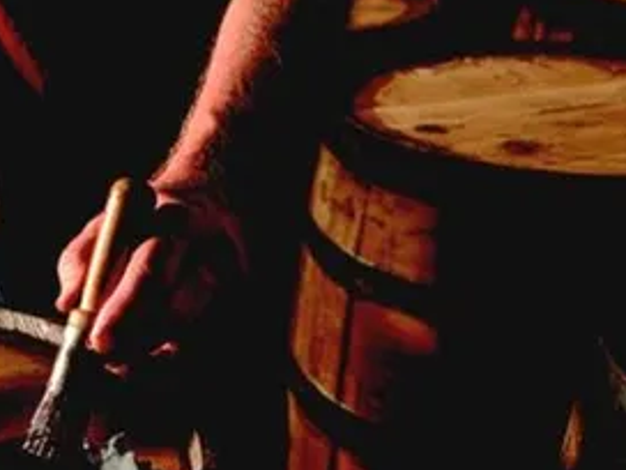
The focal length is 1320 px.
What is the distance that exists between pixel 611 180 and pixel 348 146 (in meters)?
0.45

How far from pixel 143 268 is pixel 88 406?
0.17 m

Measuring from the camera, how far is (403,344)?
2.13 metres

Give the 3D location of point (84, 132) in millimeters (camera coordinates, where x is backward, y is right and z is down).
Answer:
(-1982, -343, -153)

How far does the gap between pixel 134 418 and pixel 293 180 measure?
109 cm

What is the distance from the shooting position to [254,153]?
6.03 ft

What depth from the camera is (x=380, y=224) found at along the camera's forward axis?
2104mm

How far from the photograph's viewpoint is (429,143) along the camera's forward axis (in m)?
2.11

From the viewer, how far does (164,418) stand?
154cm

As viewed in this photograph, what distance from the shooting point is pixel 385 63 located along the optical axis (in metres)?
2.77

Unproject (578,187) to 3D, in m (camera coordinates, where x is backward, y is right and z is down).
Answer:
(-1.91, 0.39, -0.07)

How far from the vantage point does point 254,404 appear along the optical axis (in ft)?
8.86

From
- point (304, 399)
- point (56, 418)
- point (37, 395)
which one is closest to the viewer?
point (56, 418)

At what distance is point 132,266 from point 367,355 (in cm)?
81

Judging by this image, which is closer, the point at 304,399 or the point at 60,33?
the point at 60,33

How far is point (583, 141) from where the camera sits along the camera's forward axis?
2122 mm

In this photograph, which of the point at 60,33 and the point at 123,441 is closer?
the point at 123,441

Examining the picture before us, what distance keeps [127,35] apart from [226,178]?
34cm

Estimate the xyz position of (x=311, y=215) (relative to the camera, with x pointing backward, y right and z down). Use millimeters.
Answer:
(-2340, -2, -34)

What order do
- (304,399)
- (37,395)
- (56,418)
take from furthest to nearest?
(304,399), (37,395), (56,418)

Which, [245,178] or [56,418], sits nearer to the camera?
[56,418]

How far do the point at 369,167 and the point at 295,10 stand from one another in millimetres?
285

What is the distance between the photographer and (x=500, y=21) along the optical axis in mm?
3359
